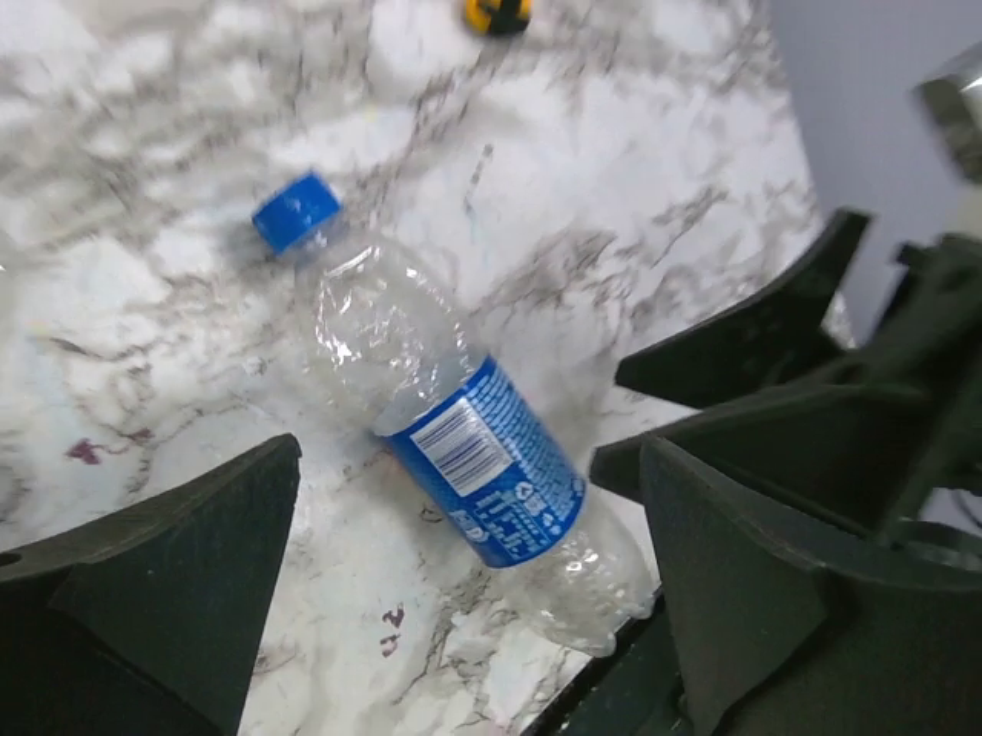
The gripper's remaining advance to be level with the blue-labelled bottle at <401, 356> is 3 inches.
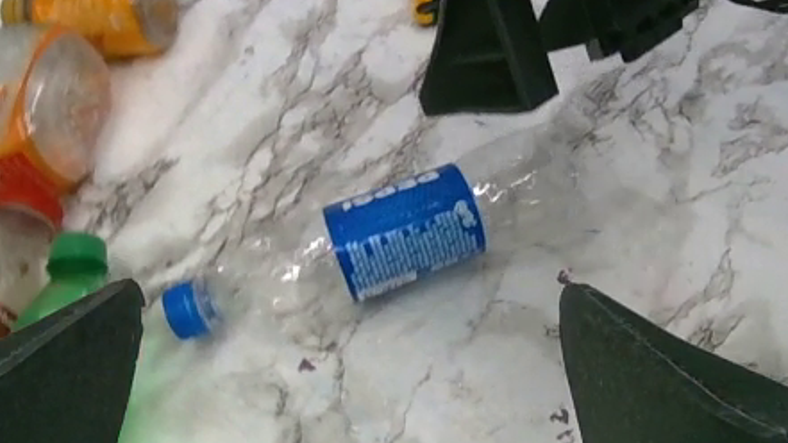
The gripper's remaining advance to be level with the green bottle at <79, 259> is 6 inches.
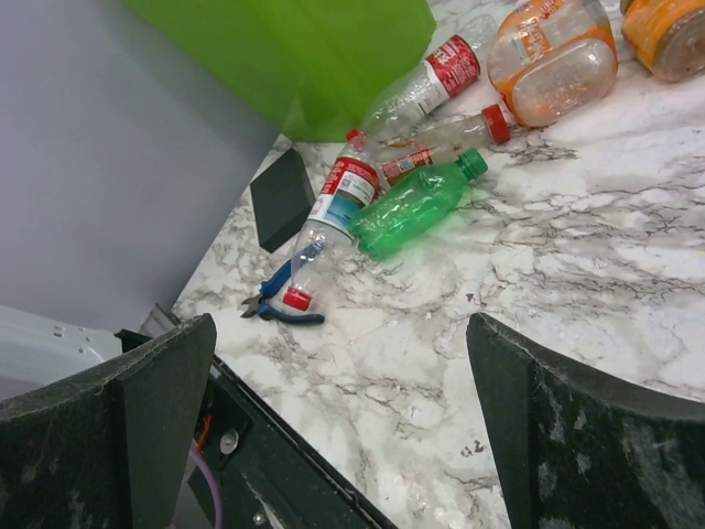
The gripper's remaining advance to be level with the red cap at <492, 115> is 13 inches.
